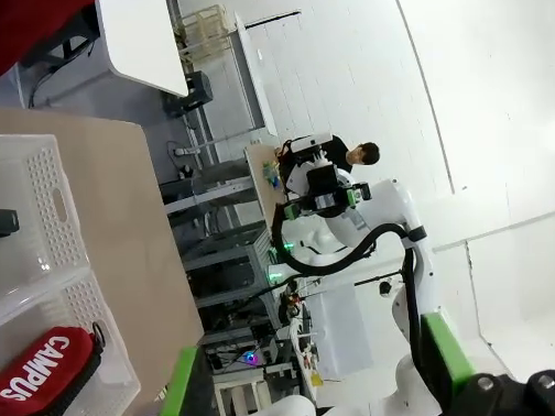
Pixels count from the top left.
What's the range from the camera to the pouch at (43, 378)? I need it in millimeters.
415

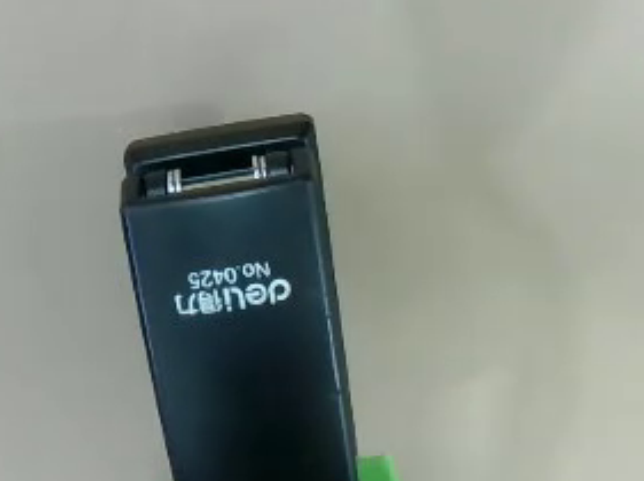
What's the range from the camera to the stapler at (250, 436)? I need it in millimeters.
115

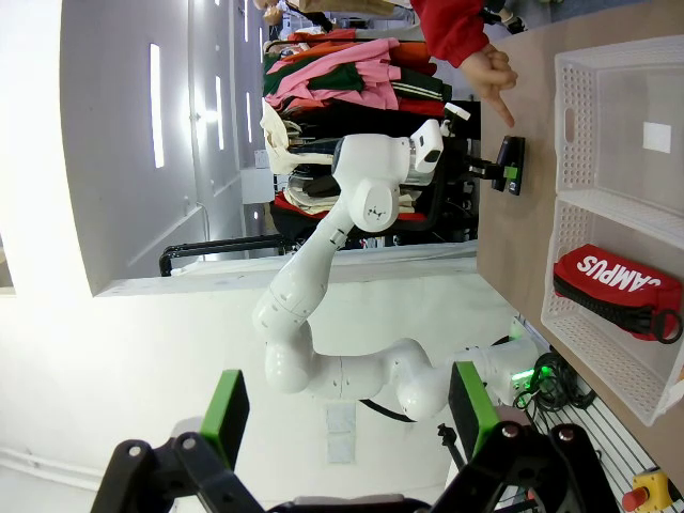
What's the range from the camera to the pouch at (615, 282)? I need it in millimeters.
425

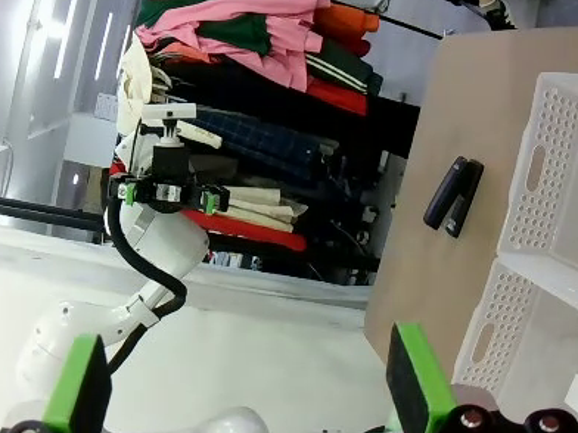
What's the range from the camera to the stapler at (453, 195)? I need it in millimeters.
764

